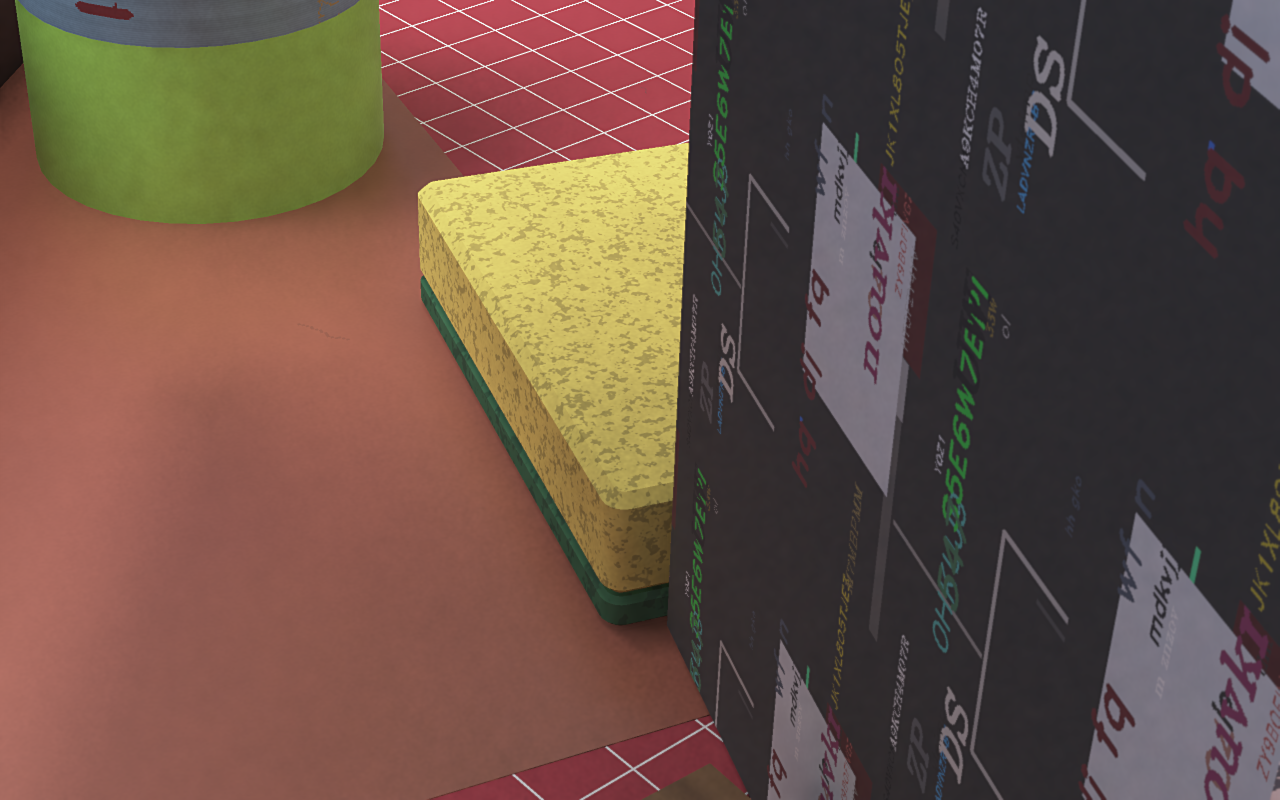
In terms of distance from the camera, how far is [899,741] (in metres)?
0.264

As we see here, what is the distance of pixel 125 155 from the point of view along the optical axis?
18.02 inches

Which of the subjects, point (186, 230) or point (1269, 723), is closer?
point (1269, 723)

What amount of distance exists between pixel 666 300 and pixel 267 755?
0.111 meters

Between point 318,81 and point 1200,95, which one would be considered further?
point 318,81

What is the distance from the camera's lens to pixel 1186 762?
19.5 cm

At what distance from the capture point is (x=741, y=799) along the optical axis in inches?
11.45

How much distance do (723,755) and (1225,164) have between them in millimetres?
180

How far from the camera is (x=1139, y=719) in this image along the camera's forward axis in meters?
0.203

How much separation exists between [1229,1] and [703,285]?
148mm

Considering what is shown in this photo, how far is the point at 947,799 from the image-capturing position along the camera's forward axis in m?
0.251

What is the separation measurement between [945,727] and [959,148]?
0.067 meters

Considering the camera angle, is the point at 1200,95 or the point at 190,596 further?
the point at 190,596

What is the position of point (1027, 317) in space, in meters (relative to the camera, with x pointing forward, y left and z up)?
(0.213, -0.037, 0.008)

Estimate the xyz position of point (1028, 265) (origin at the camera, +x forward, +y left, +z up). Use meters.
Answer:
(0.212, -0.037, 0.013)

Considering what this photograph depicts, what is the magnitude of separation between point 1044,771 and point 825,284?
0.068m

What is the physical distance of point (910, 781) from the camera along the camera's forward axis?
262 millimetres

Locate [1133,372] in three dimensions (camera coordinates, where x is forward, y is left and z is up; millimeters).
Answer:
(194, -43, 2)

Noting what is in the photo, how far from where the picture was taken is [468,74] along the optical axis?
0.528m

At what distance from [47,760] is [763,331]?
0.419 ft

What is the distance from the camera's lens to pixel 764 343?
0.956 feet

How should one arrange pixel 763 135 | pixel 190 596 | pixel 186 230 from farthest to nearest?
1. pixel 186 230
2. pixel 190 596
3. pixel 763 135

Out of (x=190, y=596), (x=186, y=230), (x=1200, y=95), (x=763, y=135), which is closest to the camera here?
(x=1200, y=95)
